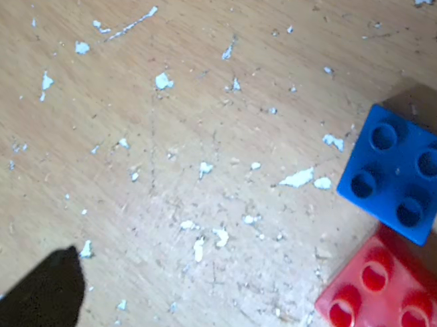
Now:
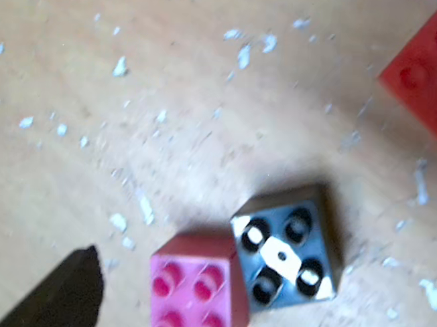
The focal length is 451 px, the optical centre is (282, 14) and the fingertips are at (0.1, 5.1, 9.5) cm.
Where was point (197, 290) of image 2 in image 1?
out of view
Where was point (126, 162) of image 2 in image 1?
out of view
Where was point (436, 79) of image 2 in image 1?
[365, 318]
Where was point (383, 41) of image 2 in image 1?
[329, 246]
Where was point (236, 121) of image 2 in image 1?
[191, 318]
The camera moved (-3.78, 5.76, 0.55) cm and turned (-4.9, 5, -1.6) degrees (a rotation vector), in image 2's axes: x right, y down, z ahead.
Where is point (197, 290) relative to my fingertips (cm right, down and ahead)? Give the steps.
Same point in image 1: out of view, so can't triangulate
Depth ≈ 15.9 cm
Right of the camera ≈ -3.0 cm
Down from the camera ≈ 9.1 cm
Offset = (right, down, depth) - fingertips = (-3.0, 9.1, 15.9) - (0.1, 5.1, 9.5) = (-3.1, 4.0, 6.4) cm
Between the fingers? no
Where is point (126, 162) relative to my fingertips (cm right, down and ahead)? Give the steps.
Same point in image 1: out of view, so can't triangulate
Depth ≈ 19.4 cm
Right of the camera ≈ -6.7 cm
Down from the camera ≈ 5.9 cm
Offset = (right, down, depth) - fingertips = (-6.7, 5.9, 19.4) - (0.1, 5.1, 9.5) = (-6.8, 0.8, 9.9) cm
Between the fingers? no
